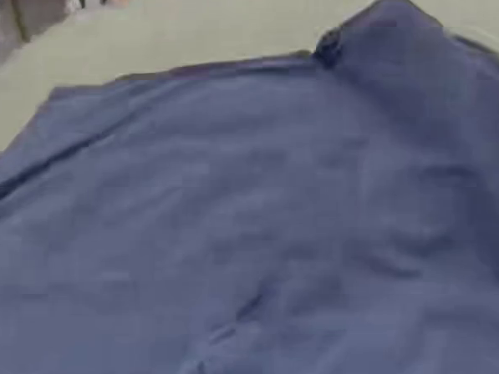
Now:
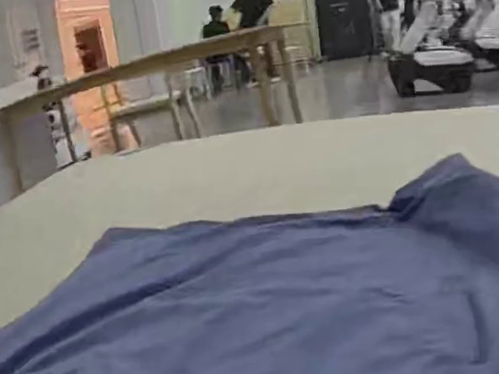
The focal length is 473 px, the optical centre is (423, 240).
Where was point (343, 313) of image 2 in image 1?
[216, 183]
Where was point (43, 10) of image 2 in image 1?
out of view
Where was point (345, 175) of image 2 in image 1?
[301, 17]
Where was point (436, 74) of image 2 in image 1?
out of view
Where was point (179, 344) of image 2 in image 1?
[66, 216]
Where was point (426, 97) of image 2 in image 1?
out of view
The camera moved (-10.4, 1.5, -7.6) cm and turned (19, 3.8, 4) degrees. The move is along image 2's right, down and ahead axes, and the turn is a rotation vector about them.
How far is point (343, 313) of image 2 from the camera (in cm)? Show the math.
Match in image 1: (216, 183)
Lens distortion: too large to triangulate
Depth ~ 38.0 cm
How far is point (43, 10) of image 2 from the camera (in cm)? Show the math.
Match in image 1: out of view, so can't triangulate
Depth ~ 543.8 cm
